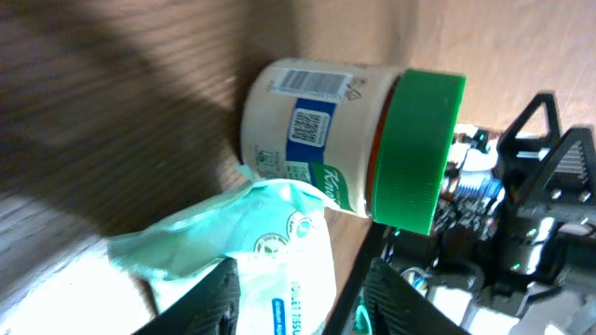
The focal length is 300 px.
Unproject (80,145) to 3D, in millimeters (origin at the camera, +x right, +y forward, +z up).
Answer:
(-56, 77, 6)

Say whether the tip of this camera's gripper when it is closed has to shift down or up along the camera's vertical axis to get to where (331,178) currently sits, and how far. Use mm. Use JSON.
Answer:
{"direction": "up", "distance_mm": 30}

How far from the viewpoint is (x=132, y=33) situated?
0.08m

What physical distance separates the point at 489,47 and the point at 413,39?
1.375 feet

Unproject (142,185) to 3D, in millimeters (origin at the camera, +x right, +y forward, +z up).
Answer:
(-50, 96, -6)

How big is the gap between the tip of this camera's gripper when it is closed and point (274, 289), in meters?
0.01

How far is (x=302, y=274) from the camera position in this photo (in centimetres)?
10.2

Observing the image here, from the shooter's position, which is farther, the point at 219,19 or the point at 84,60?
the point at 219,19

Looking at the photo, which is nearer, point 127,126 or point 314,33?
point 127,126

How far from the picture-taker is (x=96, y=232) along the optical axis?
0.280ft

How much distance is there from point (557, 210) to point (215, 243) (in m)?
0.32

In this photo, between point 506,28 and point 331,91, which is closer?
point 331,91

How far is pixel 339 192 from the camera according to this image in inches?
4.50

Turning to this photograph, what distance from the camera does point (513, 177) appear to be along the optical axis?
1.040 feet

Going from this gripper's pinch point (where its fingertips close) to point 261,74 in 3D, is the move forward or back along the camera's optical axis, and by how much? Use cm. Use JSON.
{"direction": "forward", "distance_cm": 3.3}

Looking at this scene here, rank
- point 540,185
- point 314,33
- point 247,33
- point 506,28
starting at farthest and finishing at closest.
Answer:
point 506,28
point 540,185
point 314,33
point 247,33

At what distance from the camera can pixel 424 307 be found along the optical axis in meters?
0.06

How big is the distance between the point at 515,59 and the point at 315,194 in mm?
832

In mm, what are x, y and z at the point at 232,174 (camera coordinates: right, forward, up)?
(-30, 135, -3)

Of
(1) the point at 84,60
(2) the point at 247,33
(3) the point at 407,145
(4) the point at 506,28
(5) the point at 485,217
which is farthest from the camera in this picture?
(4) the point at 506,28

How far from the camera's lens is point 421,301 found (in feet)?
0.21

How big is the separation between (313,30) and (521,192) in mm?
265

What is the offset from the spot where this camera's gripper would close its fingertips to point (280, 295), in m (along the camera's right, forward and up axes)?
(-0.006, 0.006, -0.009)

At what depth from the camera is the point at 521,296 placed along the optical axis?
367 mm

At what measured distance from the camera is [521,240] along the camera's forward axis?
0.35m

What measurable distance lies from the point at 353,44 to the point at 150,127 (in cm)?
18.6

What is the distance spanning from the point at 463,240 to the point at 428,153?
14.61 inches
